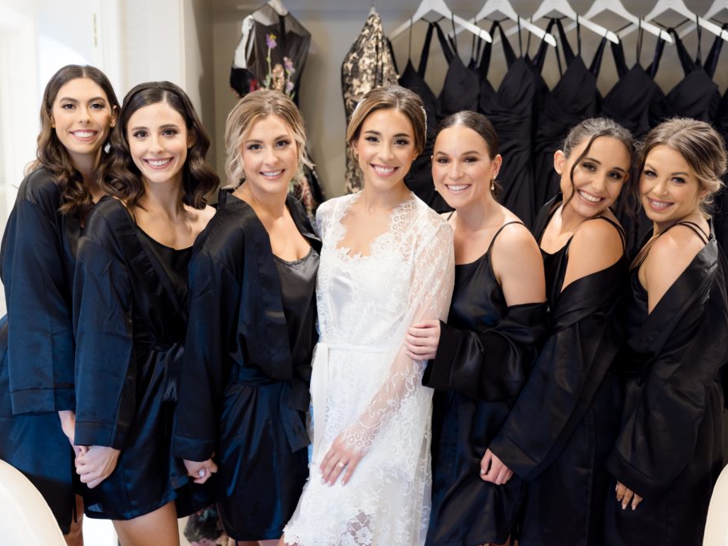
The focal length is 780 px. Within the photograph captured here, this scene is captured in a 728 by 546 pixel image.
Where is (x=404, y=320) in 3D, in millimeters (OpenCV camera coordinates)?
(99, 116, 1893)

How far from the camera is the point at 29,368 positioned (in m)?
1.96

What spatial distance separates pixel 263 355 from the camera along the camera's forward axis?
77.2 inches

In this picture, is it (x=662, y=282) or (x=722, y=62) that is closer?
(x=662, y=282)

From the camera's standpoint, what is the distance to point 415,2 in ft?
10.8

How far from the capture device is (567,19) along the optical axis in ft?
10.6

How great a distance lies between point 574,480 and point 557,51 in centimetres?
181

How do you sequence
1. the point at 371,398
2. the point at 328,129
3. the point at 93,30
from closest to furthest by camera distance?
the point at 371,398, the point at 93,30, the point at 328,129

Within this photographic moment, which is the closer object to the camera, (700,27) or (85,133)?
(85,133)

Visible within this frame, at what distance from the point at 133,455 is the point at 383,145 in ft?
3.31

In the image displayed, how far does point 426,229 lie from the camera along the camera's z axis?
1.90 metres

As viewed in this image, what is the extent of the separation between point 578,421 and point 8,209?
2062 millimetres

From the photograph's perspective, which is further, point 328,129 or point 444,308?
point 328,129

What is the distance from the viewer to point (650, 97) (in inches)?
117

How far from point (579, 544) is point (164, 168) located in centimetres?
143

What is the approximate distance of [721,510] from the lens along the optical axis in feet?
5.69

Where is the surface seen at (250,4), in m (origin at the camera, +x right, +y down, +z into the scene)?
(-0.48, -1.14, 3.33)

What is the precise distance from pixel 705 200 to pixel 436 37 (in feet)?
5.17

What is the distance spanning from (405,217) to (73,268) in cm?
87

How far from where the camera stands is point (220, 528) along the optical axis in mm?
2935

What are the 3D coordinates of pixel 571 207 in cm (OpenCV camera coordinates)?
(56, -18, 209)

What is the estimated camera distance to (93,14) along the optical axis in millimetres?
2795

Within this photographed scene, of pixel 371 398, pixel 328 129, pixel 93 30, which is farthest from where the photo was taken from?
pixel 328 129
